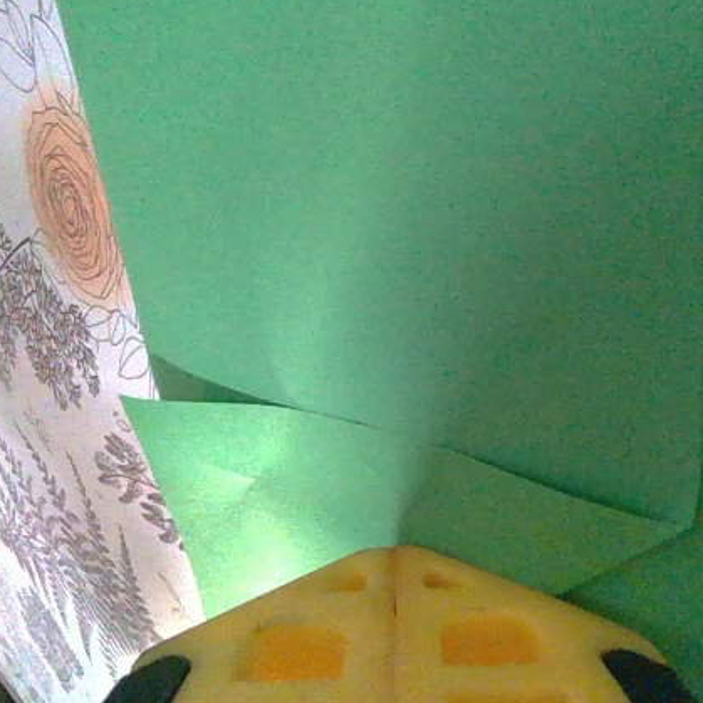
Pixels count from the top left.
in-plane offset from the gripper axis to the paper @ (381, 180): Left by 0.002 m, then up by 0.056 m.
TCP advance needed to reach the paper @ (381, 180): 0.005 m.
